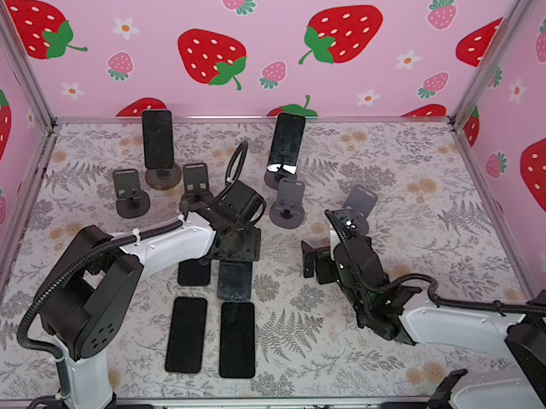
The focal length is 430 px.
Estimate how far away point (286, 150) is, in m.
1.030
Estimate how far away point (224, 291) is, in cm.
89.5
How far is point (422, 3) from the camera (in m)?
1.007
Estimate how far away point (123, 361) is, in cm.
83.1
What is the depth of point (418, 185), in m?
1.094
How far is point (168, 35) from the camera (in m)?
1.072
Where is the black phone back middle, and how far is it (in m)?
(158, 154), 1.023 m
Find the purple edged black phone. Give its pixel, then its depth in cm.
(184, 351), 83.2 cm
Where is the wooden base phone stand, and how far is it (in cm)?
(157, 178), 110.1 cm
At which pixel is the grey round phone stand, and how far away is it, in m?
(132, 203), 1.055 m
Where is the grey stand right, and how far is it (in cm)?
(359, 203), 95.1 cm
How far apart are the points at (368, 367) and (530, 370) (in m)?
0.406
